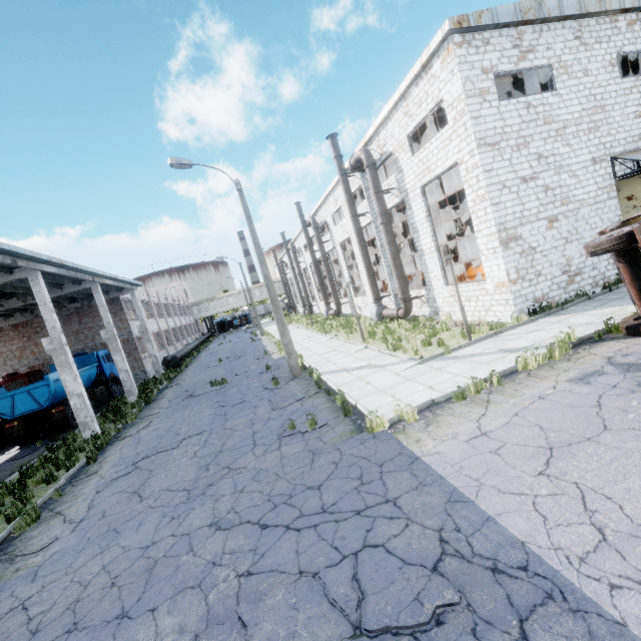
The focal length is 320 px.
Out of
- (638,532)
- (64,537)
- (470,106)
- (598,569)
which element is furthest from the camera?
(470,106)

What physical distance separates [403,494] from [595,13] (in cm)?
1980

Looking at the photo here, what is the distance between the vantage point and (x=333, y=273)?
33688mm

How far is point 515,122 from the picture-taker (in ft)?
41.0

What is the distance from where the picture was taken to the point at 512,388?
24.9ft

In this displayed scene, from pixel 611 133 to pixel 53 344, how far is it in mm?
25760

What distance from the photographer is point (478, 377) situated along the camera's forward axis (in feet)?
28.1

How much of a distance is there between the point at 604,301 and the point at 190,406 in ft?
57.9

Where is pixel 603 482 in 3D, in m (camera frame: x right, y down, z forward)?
(3.78, 2.16, 4.28)

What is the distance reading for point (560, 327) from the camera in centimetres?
1079

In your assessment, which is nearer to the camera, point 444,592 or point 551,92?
point 444,592

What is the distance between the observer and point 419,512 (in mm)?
4699

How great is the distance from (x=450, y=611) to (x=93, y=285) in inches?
903

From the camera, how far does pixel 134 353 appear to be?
27.3 metres

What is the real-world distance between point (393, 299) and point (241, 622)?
66.2 ft

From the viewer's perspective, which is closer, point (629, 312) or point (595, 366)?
point (595, 366)

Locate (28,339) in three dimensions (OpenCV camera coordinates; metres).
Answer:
(-23.20, 1.47, 25.47)

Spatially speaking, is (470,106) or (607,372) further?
(470,106)

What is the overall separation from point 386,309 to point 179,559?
18.1 metres

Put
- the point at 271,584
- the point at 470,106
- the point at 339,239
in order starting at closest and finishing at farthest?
1. the point at 271,584
2. the point at 470,106
3. the point at 339,239

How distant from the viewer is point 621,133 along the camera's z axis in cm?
1380

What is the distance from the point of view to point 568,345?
887cm

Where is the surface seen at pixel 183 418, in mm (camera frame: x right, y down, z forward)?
(-5669, 4049, 13289)
